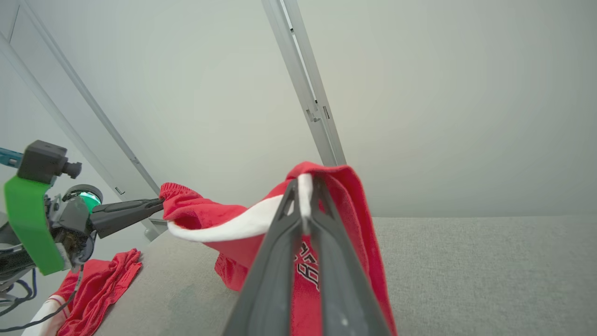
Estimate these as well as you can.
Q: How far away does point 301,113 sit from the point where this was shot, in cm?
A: Roughly 65 centimetres from the viewpoint.
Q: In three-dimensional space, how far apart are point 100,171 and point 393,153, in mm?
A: Somewhere around 1042 millimetres.
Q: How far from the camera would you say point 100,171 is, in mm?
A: Approximately 861 millimetres.
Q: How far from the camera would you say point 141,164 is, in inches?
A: Estimated at 46 inches.
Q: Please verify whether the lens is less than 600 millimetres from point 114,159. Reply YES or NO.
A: NO
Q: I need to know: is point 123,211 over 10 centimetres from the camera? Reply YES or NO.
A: YES
